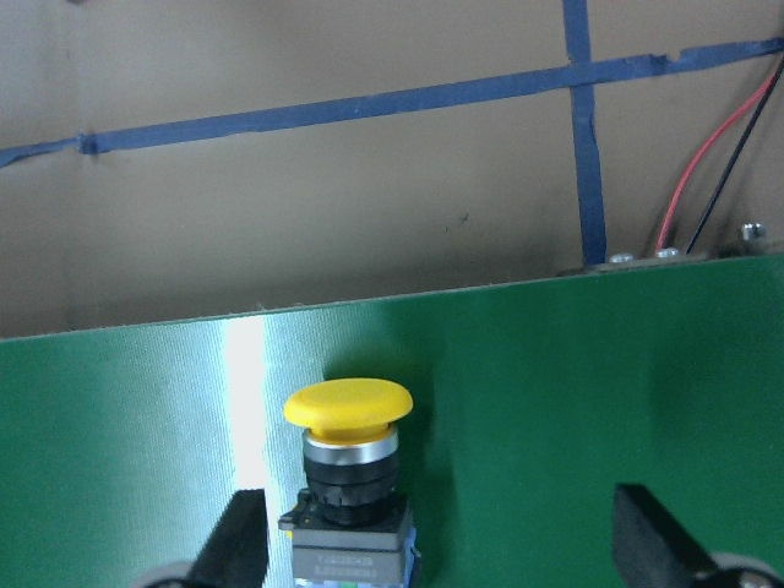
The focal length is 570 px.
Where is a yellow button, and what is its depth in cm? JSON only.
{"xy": [349, 410], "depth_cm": 17.0}
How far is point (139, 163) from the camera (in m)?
0.281
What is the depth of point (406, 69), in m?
0.261
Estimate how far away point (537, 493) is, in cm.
18.6
